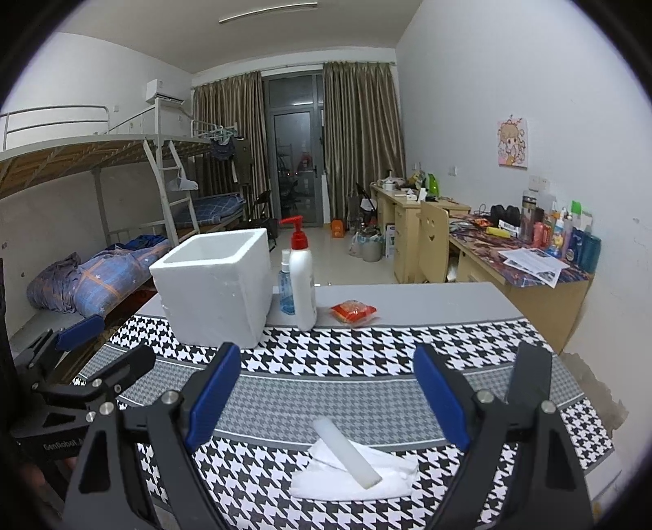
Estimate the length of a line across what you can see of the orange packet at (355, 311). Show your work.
Physical size ≈ 7.0 cm
Edges: (335, 318), (371, 306)
Apparent size = √((371 − 335)² + (318 − 306)²) = 38 px
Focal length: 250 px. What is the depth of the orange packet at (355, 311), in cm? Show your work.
Distance from the camera = focal length × physical size / apparent size = 250 × 7.0 / 38 = 46.1 cm
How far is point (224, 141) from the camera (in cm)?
250.0
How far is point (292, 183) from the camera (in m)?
3.78
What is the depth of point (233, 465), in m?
0.21
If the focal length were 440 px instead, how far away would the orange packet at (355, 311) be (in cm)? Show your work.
Distance from the camera = focal length × physical size / apparent size = 440 × 7.0 / 38 = 81.1 cm
